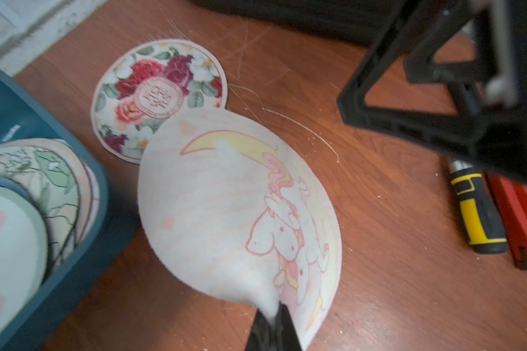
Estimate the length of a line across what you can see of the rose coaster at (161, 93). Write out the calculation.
True size ≈ 18.0 cm
Opposite edges: (95, 132), (213, 55)
Size in the image = √((213 − 95)² + (132 − 55)²) = 141 px
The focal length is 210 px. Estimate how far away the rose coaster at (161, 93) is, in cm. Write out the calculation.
Depth = focal length × true size / size in the image = 210 × 18.0 / 141 = 26.8 cm
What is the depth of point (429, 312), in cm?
20.6
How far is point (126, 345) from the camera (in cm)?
20.6
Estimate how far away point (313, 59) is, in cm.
28.4
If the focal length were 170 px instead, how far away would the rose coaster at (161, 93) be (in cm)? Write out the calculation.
Depth = focal length × true size / size in the image = 170 × 18.0 / 141 = 21.7 cm
